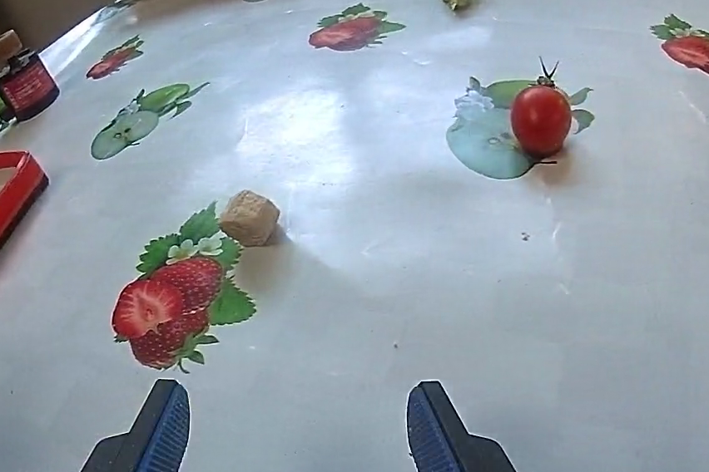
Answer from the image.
1. For the loose beige block at (250, 216) to end up at the small red tomato at (540, 118), does it shift right or left?
right
2. To reach the small red tomato at (540, 118), which vertical direction in the picture must the loose beige block at (250, 216) travel?
up
3. Robot gripper fingers open to 1.4 centimeters: is the loose beige block at (250, 216) narrow enough to fit between them? Reply YES or NO.
NO
